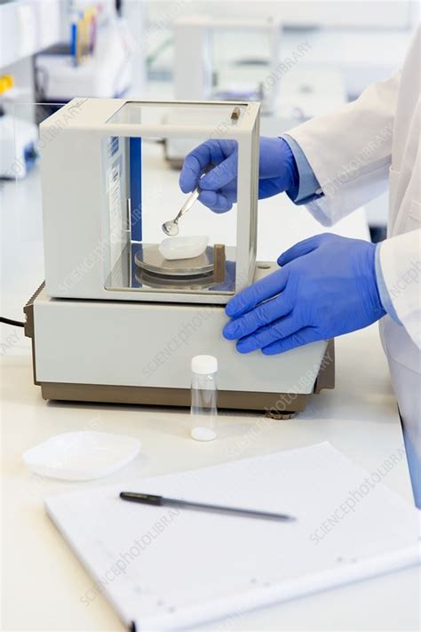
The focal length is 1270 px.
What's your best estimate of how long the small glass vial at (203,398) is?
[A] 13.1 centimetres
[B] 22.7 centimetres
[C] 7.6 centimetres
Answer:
C
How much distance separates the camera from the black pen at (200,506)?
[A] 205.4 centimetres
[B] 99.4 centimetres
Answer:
B
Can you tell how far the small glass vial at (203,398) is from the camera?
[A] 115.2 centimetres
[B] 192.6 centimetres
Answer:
A
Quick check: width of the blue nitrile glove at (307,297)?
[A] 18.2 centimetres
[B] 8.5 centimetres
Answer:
B
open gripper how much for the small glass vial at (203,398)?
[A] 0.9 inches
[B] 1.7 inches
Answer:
A
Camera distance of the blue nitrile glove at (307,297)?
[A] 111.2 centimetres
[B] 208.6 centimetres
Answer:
A
